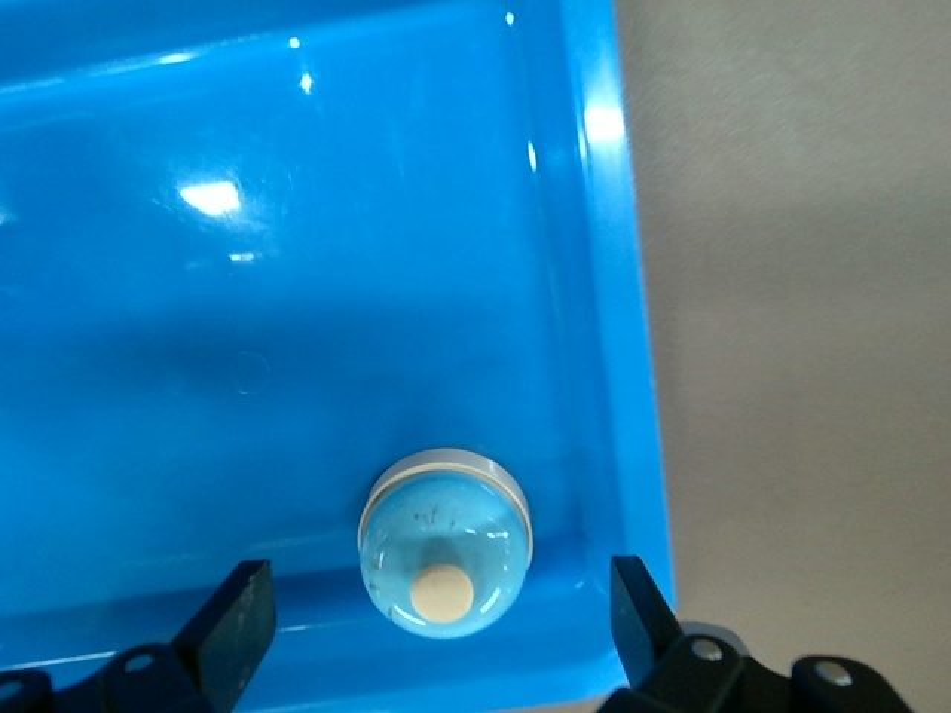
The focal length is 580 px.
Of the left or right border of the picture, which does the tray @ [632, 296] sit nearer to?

Right.

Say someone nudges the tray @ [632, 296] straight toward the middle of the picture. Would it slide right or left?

Left.

